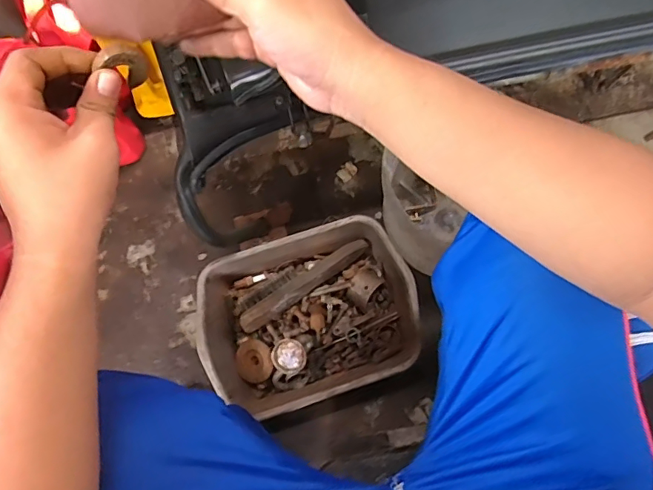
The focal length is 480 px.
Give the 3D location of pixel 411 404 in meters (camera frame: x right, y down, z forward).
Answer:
(0.149, 0.274, 0.854)

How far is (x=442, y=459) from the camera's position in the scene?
436 millimetres

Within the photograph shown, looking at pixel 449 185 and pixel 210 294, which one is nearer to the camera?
pixel 449 185

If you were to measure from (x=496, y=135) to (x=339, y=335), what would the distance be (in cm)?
58.3

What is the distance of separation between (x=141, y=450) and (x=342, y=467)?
0.947 feet

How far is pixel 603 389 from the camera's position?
0.364m

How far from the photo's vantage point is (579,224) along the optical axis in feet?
0.997

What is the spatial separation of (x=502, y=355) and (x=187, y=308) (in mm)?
656

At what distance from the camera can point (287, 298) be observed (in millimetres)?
812

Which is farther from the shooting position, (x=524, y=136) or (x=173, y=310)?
(x=173, y=310)

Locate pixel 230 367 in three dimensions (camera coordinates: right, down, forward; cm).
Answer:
(-15.7, 19.8, 81.7)

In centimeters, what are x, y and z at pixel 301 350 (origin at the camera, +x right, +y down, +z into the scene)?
(-4.0, 16.8, 79.9)

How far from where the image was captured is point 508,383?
399mm

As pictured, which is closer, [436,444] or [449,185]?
[449,185]

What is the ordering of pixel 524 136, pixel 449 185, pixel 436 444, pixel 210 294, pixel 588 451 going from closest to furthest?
pixel 524 136 → pixel 449 185 → pixel 588 451 → pixel 436 444 → pixel 210 294

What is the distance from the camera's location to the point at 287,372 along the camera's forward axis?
80.3 cm

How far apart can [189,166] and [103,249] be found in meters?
0.405

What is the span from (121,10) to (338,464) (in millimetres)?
546

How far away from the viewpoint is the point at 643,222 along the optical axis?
11.33 inches

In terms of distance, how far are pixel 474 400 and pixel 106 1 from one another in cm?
41.6

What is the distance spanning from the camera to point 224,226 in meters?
0.936

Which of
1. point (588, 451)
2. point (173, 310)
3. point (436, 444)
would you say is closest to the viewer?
point (588, 451)

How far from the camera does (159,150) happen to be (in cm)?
99.3
